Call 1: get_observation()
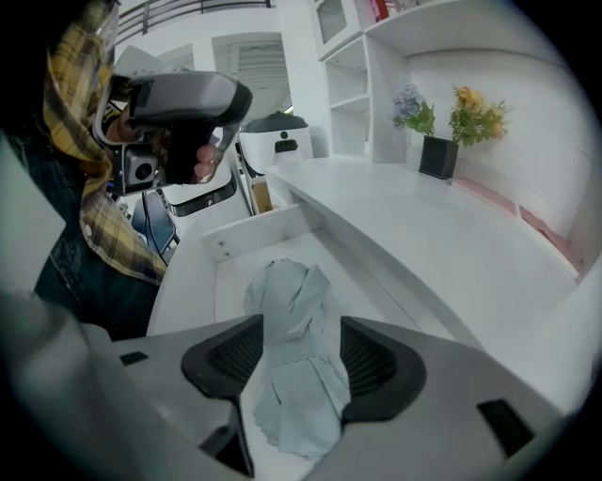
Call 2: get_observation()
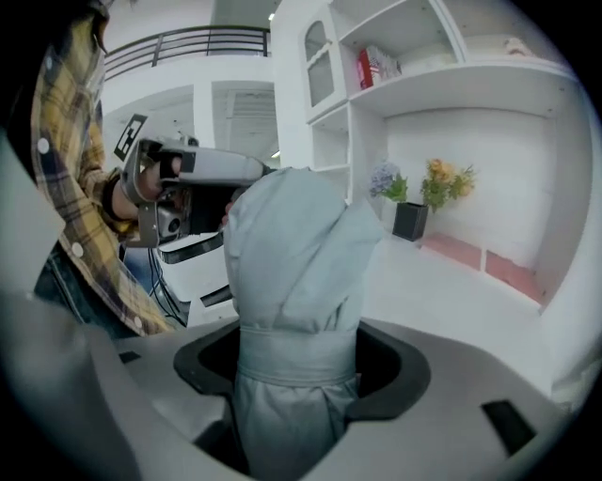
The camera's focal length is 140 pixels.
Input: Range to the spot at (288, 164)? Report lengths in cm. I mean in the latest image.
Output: 144.3 cm
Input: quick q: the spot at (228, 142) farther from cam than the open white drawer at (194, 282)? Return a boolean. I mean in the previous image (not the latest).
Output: false
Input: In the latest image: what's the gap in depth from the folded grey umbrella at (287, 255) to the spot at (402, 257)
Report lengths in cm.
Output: 25.7 cm
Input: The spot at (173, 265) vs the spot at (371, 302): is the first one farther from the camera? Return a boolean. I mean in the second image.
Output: true
